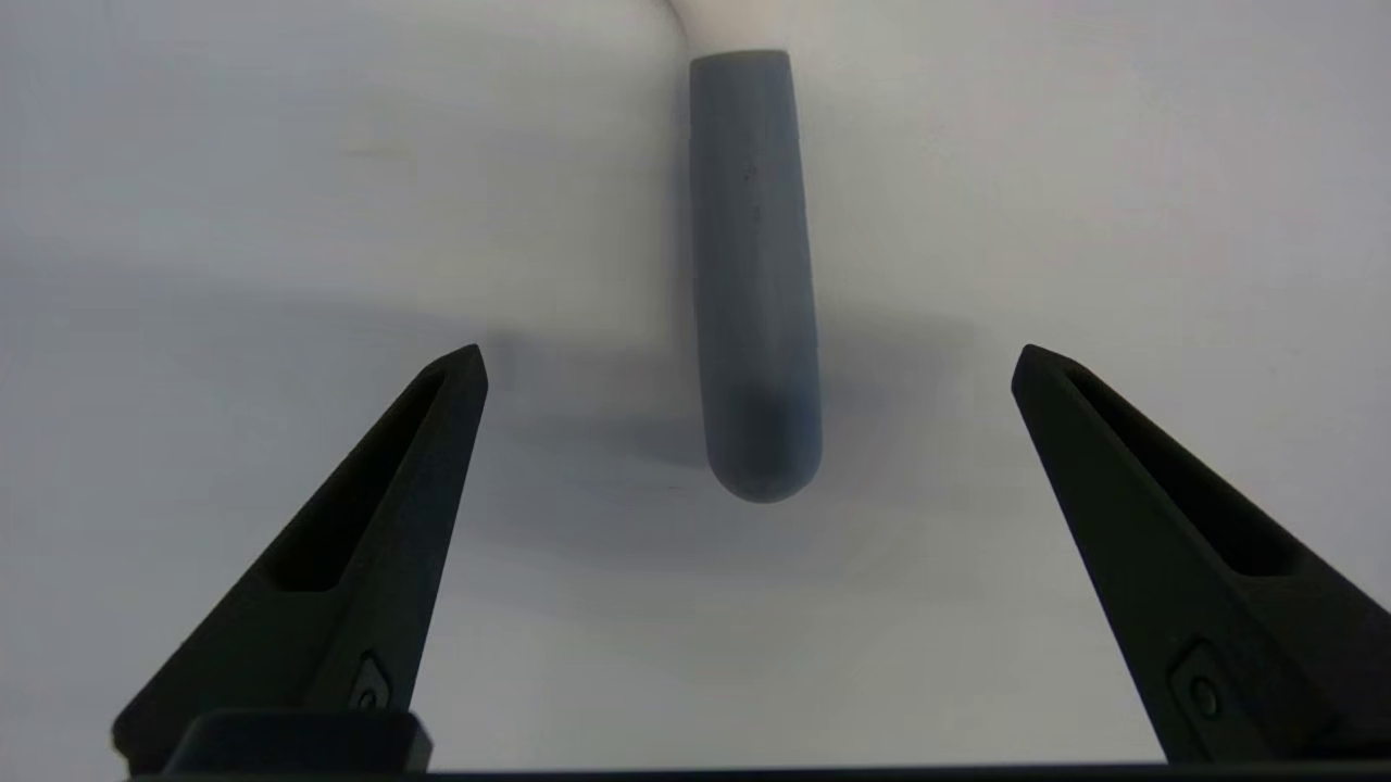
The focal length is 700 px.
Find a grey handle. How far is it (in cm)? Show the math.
Position in the image: (755, 307)
Opposite edges: (736, 52), (768, 501)
Apparent span = √((768 - 736)² + (501 - 52)²) = 450 px
True span ≈ 8.5 cm
Distance = focal length · true span / apparent span = 700 · 8.5 / 450 = 13.2 cm
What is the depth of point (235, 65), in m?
0.128
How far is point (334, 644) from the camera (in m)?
0.068
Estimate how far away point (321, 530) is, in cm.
8.1
